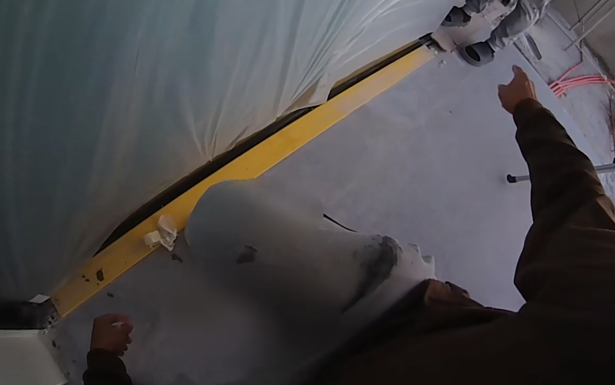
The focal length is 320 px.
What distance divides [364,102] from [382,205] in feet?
1.199

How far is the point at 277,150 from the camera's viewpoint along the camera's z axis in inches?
34.59

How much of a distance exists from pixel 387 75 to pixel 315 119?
0.395m

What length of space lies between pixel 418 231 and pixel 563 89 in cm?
214.2

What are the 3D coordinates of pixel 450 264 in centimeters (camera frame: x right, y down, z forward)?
(42.7, 22.6, 89.3)

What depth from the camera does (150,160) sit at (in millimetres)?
531

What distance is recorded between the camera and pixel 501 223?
1.015 meters

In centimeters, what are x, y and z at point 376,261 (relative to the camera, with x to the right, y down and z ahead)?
(8.1, 8.3, 37.3)

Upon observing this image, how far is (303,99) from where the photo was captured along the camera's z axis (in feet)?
2.674

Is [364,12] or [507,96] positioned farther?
[364,12]

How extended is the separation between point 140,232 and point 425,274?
0.608 metres

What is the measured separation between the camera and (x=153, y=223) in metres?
0.697

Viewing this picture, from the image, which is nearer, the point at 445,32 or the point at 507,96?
the point at 507,96

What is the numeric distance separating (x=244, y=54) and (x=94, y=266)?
582mm

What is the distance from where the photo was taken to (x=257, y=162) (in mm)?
852

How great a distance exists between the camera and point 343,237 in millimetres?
373

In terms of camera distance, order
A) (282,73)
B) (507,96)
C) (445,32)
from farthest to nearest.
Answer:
(445,32)
(282,73)
(507,96)

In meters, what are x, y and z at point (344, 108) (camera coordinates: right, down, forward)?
(0.121, -0.269, 1.012)

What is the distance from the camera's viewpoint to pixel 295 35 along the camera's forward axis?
53.0 cm

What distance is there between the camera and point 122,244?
65.6cm

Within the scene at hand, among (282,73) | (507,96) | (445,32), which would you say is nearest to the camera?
(507,96)

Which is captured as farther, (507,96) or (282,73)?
(282,73)

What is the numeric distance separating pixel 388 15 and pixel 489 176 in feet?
2.332
